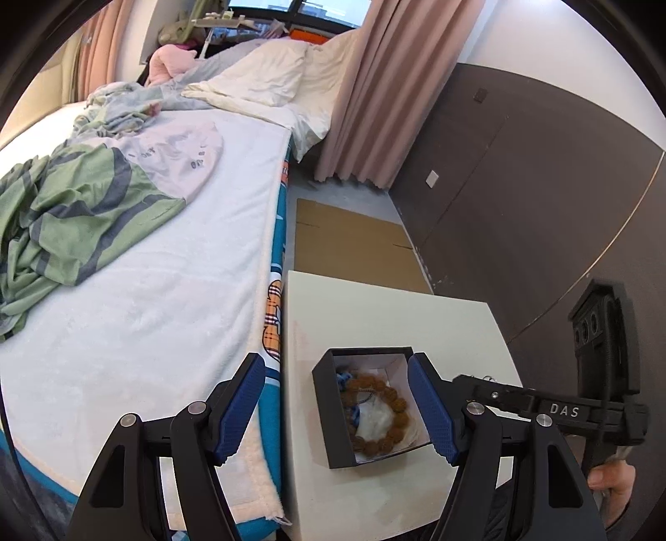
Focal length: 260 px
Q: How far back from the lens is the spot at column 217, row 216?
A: About 39.4 centimetres.
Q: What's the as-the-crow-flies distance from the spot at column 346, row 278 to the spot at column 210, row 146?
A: About 74.2 centimetres.
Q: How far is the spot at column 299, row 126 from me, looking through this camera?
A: About 91.2 centimetres.
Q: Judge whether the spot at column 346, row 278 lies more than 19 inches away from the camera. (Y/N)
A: Y.
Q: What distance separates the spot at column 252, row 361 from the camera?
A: About 10.2 centimetres.
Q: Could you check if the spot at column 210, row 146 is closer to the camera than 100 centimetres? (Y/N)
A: Y.
